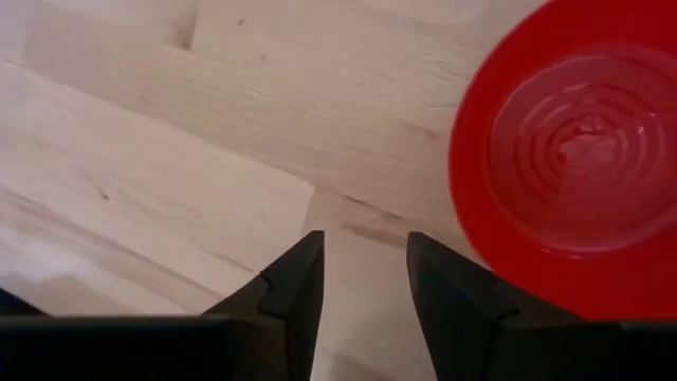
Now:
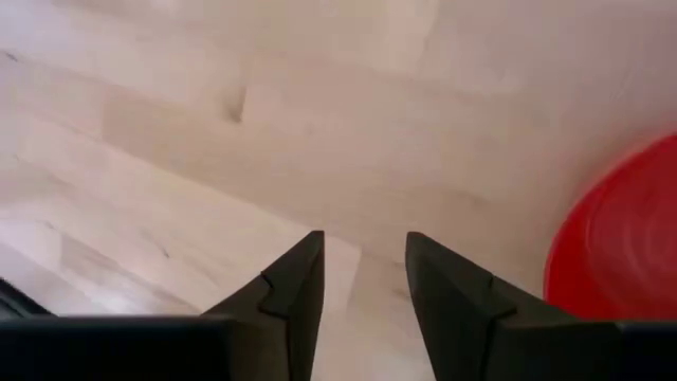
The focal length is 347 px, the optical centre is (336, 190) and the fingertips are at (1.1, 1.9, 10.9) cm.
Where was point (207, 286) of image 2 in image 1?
[153, 229]
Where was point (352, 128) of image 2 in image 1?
[310, 58]
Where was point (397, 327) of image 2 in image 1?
[351, 265]
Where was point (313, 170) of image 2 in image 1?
[267, 102]
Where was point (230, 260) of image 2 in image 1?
[176, 202]
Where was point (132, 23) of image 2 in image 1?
out of view
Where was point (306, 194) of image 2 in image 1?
[258, 127]
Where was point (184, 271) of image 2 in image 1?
[127, 215]
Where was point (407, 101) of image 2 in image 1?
[365, 30]
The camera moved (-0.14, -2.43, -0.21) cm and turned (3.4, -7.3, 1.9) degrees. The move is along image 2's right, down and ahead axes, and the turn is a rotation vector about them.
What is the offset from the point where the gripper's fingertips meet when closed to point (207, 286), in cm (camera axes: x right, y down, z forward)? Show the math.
In image 1: (153, 229)
Lens distortion: small
Without the rotation = (153, 229) rotated by (-3.4, 7.3, -1.9) degrees = (207, 252)
Disparity in y = 252 − 286 = -34 px
Pixels from centre = 252 − 190 = 62 px
Depth = (focal length × move down − pixels from centre × move ahead) ÷ disparity = (347 × (-2.43) − 62 × (-0.21)) ÷ (-34) = (-843.21 − (-13.02)) ÷ (-34) = -830.19 ÷ (-34) = 24.4 cm
Right of the camera = (x − centre x) × depth ÷ focal length = (207 − 336) × 24.4 ÷ 347 = -9.1 cm
Down from the camera = (y − centre y) × depth ÷ focal length = (286 − 190) × 24.4 ÷ 347 = 6.8 cm
Offset = (right, down, depth) − fingertips = (-9.1, 6.8, 24.4) − (1.1, 1.9, 10.9) = (-10.2, 4.9, 13.5) cm
Between the fingers? no
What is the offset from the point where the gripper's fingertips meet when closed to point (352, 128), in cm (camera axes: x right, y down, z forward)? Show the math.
In image 1: (310, 58)
Lens distortion: small
Without the rotation = (310, 58) rotated by (-3.4, 7.3, -1.9) degrees = (350, 82)
Disparity in y = 82 − 128 = -46 px
Pixels from centre = 82 − 190 = -108 px
Depth = (focal length × move down − pixels from centre × move ahead) ÷ disparity = (347 × (-2.43) − (-108) × (-0.21)) ÷ (-46) = (-843.21 − 22.68) ÷ (-46) = -865.89 ÷ (-46) = 18.8 cm
Right of the camera = (x − centre x) × depth ÷ focal length = (352 − 336) × 18.8 ÷ 347 = 0.9 cm
Down from the camera = (y − centre y) × depth ÷ focal length = (128 − 190) × 18.8 ÷ 347 = -3.4 cm
Offset = (right, down, depth) − fingertips = (0.9, -3.4, 18.8) − (1.1, 1.9, 10.9) = (-0.2, -5.3, 7.9) cm
Between the fingers? no
